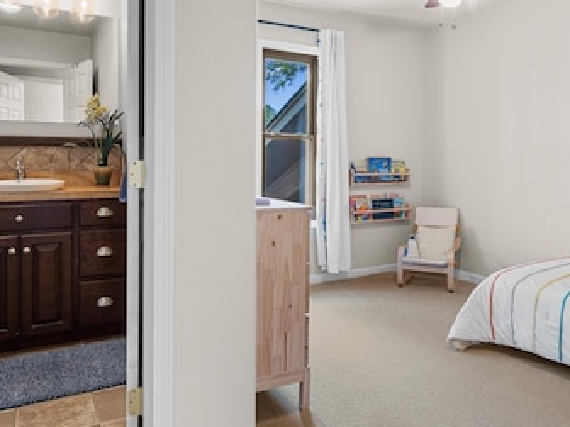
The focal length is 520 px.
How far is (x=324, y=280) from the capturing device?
16.2 feet

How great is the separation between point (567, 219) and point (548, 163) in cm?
48

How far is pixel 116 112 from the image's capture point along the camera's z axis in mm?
3843

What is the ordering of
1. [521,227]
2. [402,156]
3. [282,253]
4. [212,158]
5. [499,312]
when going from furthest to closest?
[402,156]
[521,227]
[499,312]
[282,253]
[212,158]

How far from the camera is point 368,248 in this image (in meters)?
5.17

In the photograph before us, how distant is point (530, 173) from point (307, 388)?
286 cm

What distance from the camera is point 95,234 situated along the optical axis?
3.41m

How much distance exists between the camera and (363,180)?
16.4 ft

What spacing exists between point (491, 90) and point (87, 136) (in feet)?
11.3

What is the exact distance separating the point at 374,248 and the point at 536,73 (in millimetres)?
2242

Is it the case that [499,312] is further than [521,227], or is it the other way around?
[521,227]

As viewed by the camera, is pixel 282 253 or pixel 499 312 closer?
pixel 282 253

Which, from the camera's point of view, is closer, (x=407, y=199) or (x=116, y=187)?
(x=116, y=187)

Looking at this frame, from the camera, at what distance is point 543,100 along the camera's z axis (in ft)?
13.3

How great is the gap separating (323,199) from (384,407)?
8.16 feet

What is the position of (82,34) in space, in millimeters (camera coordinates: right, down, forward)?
(-1462, -1314, 3798)

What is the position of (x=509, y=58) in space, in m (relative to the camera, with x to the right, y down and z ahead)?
(2.00, -1.38, 4.30)

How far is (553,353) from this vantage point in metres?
2.84

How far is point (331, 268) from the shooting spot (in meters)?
4.81

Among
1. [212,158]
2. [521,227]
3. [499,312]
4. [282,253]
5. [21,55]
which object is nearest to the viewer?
[212,158]

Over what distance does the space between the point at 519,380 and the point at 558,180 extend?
1953 millimetres

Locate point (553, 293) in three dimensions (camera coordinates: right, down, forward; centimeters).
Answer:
(155, 46, 289)

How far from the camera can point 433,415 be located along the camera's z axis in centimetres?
244
